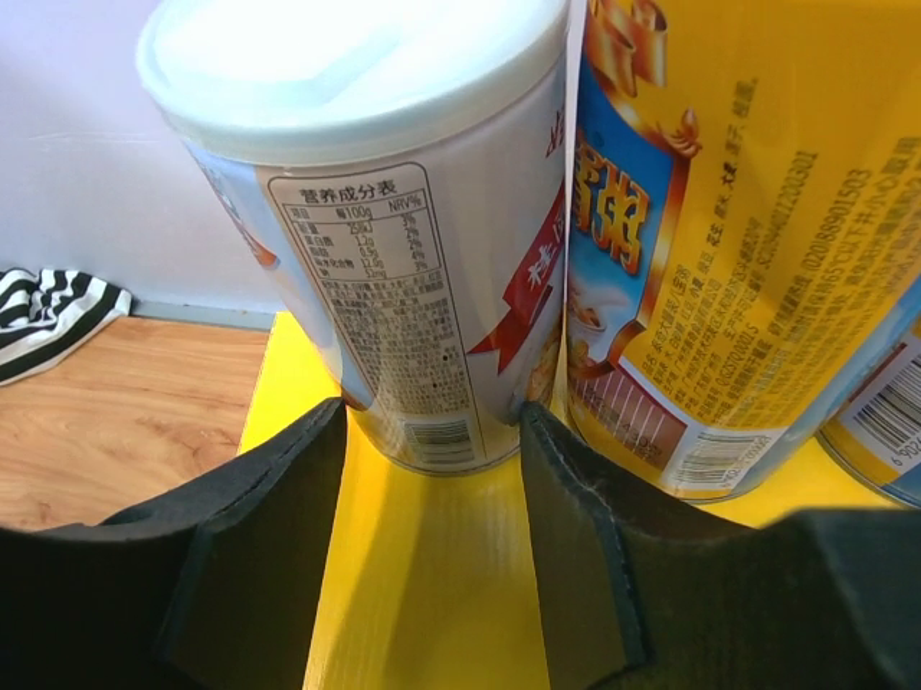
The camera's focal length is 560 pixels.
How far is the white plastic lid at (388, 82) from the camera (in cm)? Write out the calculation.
Physical span ~ 5.3 cm
Opposite edges: (143, 82), (536, 82)
Span in pixels = 536 - 143 = 393 px
Depth = focal length * physical span / span in pixels = 560 * 5.3 / 393 = 7.6 cm
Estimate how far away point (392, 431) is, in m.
0.141
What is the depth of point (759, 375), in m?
0.092
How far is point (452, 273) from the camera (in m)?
0.091
